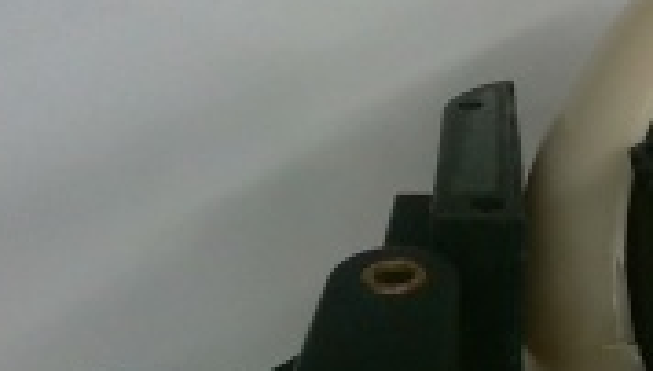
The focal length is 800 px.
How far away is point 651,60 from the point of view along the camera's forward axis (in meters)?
0.081

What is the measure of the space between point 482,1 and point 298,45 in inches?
1.87

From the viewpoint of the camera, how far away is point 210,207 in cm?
19.6

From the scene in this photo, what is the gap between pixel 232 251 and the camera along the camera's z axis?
19.2cm

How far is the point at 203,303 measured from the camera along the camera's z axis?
19.0cm

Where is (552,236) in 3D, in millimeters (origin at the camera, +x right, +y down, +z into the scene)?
(24, 6, 82)

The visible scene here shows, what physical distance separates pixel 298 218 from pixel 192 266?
26 millimetres

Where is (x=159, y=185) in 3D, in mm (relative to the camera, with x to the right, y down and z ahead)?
(-38, 0, 200)

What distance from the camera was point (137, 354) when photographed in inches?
7.47

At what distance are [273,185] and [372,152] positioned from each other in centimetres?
2.4

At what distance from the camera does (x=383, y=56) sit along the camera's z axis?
198 millimetres

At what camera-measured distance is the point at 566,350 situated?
0.255 ft

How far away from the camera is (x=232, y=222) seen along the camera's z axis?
0.194 meters

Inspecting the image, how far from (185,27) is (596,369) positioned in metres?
0.160

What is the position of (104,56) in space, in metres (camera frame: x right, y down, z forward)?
(-0.054, -0.033, 0.212)

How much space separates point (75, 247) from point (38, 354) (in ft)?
0.079

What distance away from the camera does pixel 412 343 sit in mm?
64
